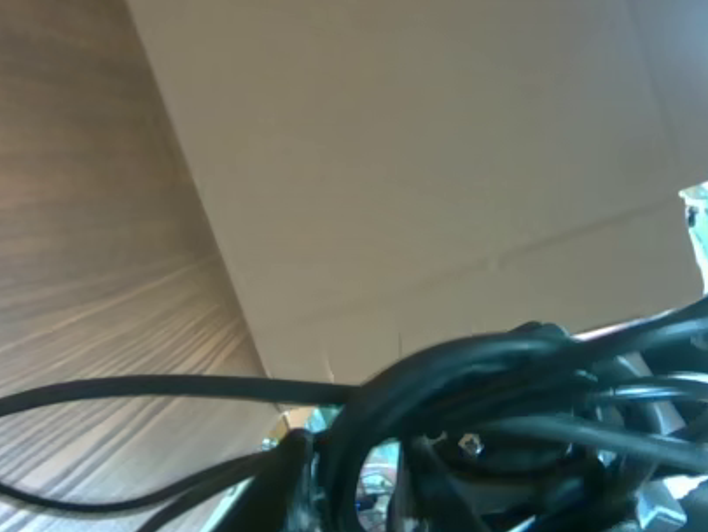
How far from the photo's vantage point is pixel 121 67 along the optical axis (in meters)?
0.77

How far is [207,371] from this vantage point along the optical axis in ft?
2.48

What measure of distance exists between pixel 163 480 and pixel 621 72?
0.74 meters

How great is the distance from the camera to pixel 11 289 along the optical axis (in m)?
0.51

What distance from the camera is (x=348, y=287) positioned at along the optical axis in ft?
2.82

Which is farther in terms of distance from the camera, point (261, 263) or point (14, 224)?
point (261, 263)

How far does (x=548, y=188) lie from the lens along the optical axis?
0.77 meters

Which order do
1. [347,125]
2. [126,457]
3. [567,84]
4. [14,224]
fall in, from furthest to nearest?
[347,125]
[567,84]
[126,457]
[14,224]

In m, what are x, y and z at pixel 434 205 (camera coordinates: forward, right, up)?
(0.808, 0.115, 0.086)

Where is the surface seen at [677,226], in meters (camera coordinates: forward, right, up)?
(0.744, 0.431, 0.053)

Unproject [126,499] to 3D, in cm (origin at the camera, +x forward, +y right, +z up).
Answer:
(56.4, -22.5, -23.1)

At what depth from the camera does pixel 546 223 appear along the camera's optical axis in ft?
2.56

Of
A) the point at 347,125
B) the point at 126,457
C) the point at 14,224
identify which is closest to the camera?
the point at 14,224

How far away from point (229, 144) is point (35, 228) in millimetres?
353

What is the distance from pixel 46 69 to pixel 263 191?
32.4cm

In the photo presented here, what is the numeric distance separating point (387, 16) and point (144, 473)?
2.104 ft

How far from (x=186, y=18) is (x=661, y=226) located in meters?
0.73

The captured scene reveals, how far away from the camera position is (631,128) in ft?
2.40

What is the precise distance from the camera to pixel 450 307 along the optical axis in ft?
2.73

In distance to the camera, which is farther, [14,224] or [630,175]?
[630,175]

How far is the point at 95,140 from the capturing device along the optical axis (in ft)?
2.21

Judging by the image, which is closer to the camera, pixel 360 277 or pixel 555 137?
pixel 555 137

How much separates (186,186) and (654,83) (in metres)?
0.66
